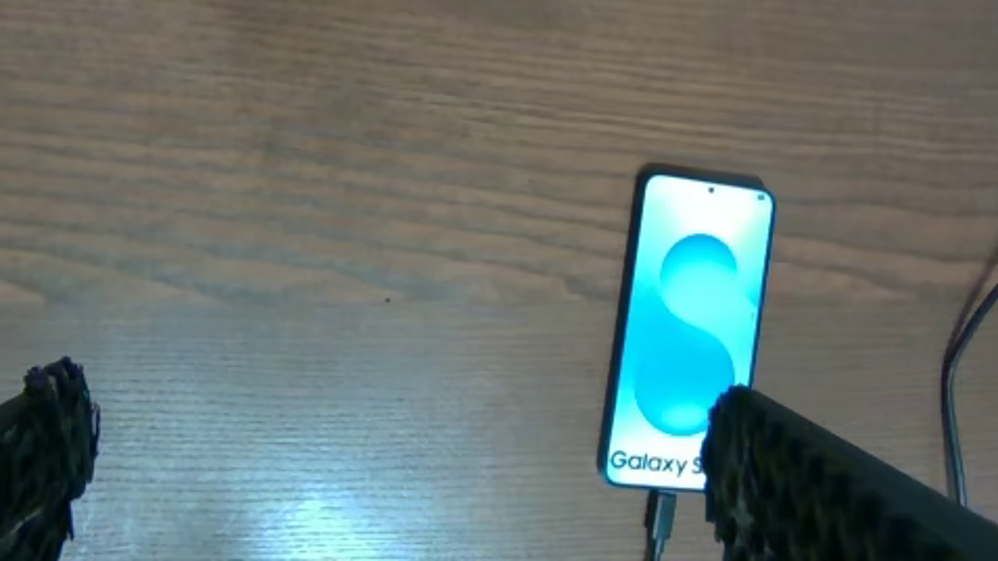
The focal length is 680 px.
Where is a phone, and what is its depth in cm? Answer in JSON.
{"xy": [702, 211], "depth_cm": 34.2}
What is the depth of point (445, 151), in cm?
32.8
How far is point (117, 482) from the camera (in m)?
0.30
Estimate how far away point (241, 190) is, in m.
0.31
